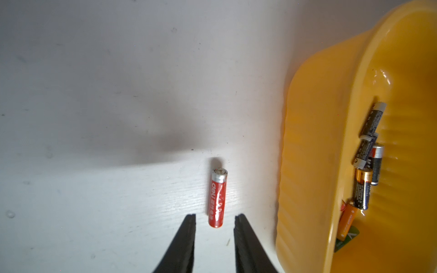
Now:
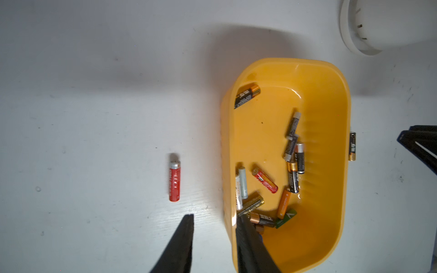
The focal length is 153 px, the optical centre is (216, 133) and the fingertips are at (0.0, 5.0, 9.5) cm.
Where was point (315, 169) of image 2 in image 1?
[394, 181]
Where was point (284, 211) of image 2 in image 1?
[347, 231]
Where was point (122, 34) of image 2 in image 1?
out of view
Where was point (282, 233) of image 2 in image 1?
[341, 258]
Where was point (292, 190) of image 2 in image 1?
[359, 205]
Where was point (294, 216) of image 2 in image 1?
[356, 236]
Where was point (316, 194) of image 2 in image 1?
[393, 212]
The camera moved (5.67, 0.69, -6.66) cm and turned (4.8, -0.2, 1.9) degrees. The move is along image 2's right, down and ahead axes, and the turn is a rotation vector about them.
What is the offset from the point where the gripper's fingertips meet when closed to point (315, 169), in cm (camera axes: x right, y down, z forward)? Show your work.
In image 1: (394, 181)
Lens distortion: small
With the camera's turn undone = (394, 181) rotated by (-4.8, 0.2, -1.9) degrees = (402, 189)
Parallax in x = 402 - 315 = 87 px
Pixels from centre = 402 - 216 = 186 px
Depth = (focal length * move right - pixels from centre * move ahead) / parallax = (153 * 5.67 - 186 * (-6.66)) / 87 = (867.51 - (-1238.76)) / 87 = 2106.27 / 87 = 24.2 cm
Right of the camera ~ 15.6 cm
Down from the camera ~ 5.3 cm
From the fingertips = (right, down, depth) - fingertips = (15.6, 5.3, 24.2) - (0.0, 5.0, 9.5) = (15.6, 0.3, 14.7) cm
Between the fingers? no
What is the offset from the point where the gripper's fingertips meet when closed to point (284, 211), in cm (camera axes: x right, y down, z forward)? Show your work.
In image 1: (347, 231)
Lens distortion: small
With the camera's turn undone = (347, 231) rotated by (-4.8, 0.2, -1.9) degrees = (359, 246)
Parallax in x = 359 - 284 = 75 px
Pixels from centre = 359 - 216 = 143 px
Depth = (focal length * move right - pixels from centre * move ahead) / parallax = (153 * 5.67 - 143 * (-6.66)) / 75 = (867.51 - (-952.38)) / 75 = 1819.89 / 75 = 24.3 cm
Right of the camera ~ 10.8 cm
Down from the camera ~ 11.5 cm
From the fingertips = (right, down, depth) - fingertips = (10.8, 11.5, 24.3) - (0.0, 5.0, 9.5) = (10.8, 6.5, 14.8) cm
Between the fingers? no
